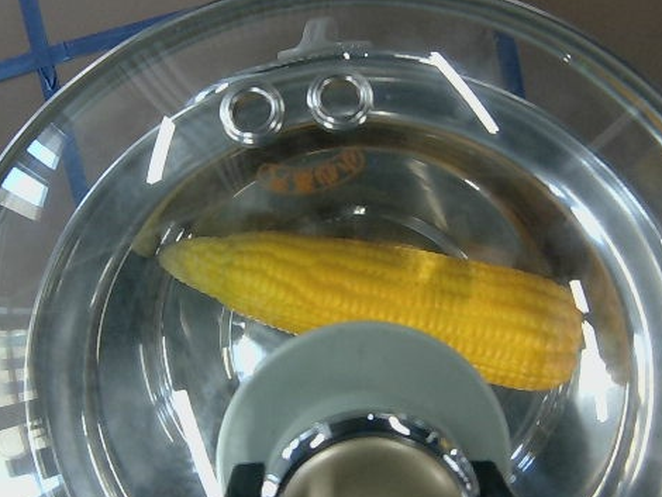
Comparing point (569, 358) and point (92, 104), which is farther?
point (569, 358)

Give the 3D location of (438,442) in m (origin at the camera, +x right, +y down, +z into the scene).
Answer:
(0.021, 0.039, 0.129)

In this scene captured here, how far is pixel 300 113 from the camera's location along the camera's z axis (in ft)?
0.667

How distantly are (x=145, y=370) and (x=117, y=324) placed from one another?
0.083ft

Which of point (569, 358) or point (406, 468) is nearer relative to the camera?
point (406, 468)

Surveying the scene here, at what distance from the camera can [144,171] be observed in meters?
0.203

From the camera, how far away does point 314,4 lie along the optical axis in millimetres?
180

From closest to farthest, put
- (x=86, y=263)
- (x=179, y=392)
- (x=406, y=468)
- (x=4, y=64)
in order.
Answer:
(x=406, y=468), (x=86, y=263), (x=179, y=392), (x=4, y=64)

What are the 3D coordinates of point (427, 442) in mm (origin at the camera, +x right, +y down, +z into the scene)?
(19, 38, 129)

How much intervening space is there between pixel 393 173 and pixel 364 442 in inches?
5.10

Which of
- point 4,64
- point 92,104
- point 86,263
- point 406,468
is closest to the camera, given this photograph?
point 406,468

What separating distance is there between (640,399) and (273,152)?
149 mm

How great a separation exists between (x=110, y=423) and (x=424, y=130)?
149 mm

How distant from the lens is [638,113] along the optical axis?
183 millimetres

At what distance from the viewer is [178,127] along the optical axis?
0.197 meters

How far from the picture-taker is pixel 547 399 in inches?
10.74

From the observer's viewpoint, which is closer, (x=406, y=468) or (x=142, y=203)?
(x=406, y=468)

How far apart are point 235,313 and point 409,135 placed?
0.112m

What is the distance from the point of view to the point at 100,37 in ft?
1.141

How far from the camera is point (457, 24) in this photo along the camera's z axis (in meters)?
0.183

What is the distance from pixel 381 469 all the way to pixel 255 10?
12.5 centimetres

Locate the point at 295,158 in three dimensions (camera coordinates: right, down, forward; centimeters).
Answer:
(-1.2, -3.1, 22.5)

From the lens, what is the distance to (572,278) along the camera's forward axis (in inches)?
9.39
